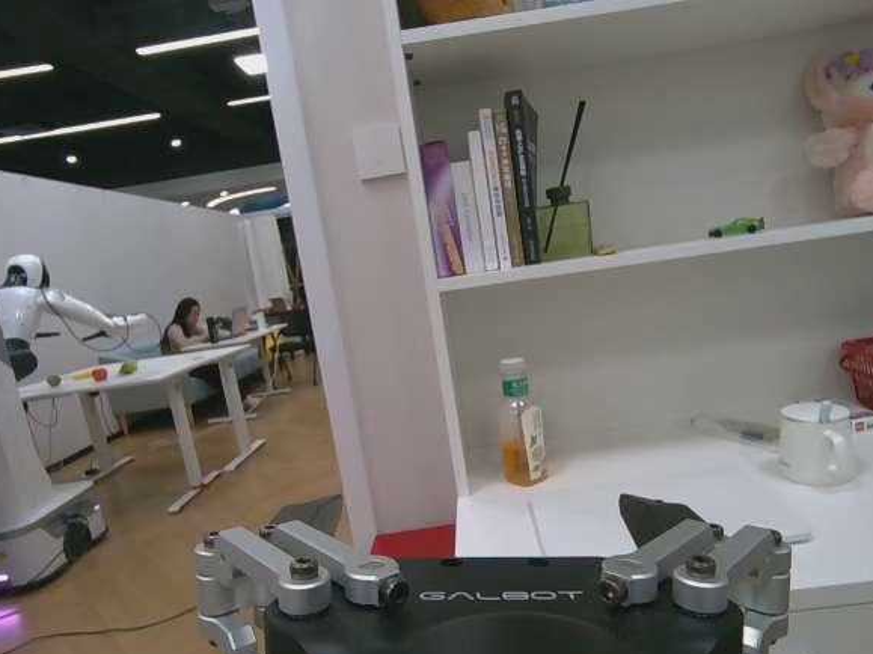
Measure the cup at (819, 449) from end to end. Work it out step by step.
Real size ≈ 11.4 cm
Edges: (819, 403), (819, 484)
Size in pixels = 484 - 403 = 81 px
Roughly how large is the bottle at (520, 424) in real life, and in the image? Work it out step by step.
Real size ≈ 20.6 cm
Edges: (515, 357), (526, 485)
Size in pixels = √((526 - 515)² + (485 - 357)²) = 128 px
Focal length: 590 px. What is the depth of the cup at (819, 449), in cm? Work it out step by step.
Depth = focal length × real size / size in pixels = 590 × 11.4 / 81 = 83.0 cm
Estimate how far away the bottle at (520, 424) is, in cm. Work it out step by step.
Depth = focal length × real size / size in pixels = 590 × 20.6 / 128 = 95.0 cm
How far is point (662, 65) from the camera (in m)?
1.035
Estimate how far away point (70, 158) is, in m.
5.907
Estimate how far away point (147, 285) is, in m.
5.268
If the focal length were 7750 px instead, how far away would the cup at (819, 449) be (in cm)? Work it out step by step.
Depth = focal length × real size / size in pixels = 7750 × 11.4 / 81 = 1090.7 cm
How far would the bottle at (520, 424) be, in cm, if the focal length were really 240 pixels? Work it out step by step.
Depth = focal length × real size / size in pixels = 240 × 20.6 / 128 = 38.6 cm
